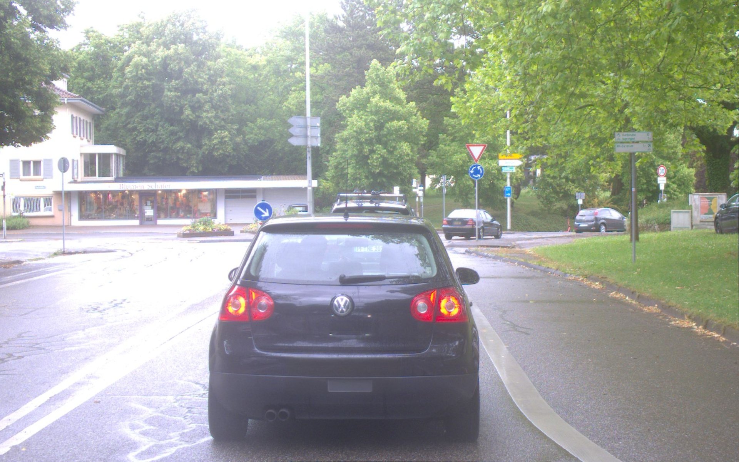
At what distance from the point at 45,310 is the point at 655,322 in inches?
357

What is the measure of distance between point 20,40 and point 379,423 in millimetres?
31513

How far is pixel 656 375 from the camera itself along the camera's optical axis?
12414 millimetres

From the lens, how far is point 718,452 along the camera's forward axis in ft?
27.6

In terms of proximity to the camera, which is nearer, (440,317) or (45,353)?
(440,317)

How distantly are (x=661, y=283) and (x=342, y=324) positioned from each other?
16.2 metres

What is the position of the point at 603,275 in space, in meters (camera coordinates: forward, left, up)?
(27.82, -4.99, -1.03)

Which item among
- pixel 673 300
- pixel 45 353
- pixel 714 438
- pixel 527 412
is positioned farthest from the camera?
pixel 673 300

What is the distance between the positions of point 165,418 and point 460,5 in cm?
1602

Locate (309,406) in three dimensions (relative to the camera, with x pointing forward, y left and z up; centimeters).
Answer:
(771, 34, -105)

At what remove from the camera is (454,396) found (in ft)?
25.5

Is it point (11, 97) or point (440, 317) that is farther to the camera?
point (11, 97)

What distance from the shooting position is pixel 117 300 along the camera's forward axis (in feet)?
71.2

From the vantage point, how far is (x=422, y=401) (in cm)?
771

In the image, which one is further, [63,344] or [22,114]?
[22,114]

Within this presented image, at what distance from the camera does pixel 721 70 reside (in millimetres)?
35196

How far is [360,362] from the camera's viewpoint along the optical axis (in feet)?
25.3

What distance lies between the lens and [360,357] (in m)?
7.76

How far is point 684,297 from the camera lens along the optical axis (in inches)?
813

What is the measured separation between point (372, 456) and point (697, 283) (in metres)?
15.7

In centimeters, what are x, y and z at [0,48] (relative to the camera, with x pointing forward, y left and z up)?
(3810, 1059, 509)

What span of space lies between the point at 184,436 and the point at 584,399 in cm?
355

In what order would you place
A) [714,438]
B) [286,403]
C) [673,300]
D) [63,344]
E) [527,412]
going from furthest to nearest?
[673,300], [63,344], [527,412], [714,438], [286,403]
